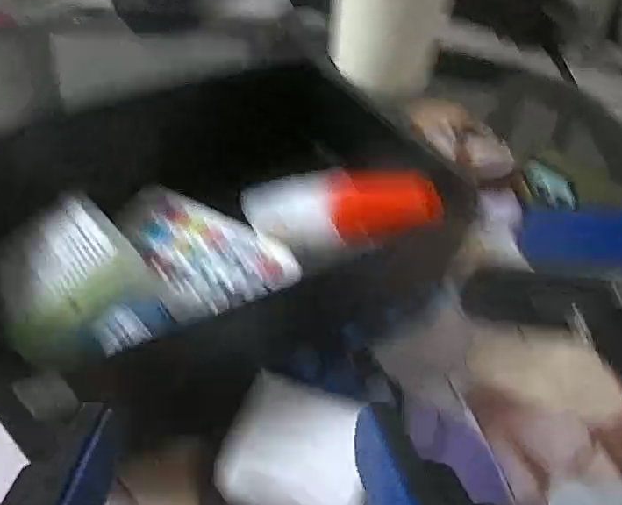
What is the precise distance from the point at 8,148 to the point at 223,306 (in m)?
0.120

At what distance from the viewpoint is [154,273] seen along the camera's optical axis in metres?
0.220

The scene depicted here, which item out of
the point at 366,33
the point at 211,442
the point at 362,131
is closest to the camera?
the point at 211,442

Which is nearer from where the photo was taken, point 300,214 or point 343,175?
point 300,214

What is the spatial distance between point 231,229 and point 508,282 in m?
0.129

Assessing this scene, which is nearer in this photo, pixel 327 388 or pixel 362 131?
pixel 327 388

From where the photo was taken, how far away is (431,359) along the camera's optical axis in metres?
0.230

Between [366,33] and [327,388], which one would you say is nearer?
[327,388]

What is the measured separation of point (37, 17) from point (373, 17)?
0.360m

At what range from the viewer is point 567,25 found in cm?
77.8

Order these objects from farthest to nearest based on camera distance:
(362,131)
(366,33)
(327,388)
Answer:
(366,33)
(362,131)
(327,388)

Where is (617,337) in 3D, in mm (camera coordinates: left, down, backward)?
(-65, 17, -100)

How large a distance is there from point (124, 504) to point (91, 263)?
0.281 ft

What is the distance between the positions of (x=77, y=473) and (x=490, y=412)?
0.601 ft

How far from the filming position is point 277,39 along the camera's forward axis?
45.5 centimetres

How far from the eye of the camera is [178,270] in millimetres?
220

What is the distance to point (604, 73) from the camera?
809 millimetres

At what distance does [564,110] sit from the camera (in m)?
0.451

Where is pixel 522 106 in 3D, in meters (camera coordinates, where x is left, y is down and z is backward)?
(-0.186, -0.126, -0.433)

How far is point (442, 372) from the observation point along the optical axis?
8.92 inches

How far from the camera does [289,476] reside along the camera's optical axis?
158 millimetres

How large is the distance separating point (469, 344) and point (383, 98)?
0.216 metres

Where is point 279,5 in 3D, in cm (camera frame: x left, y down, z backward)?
(3.7, -35.9, -72.7)
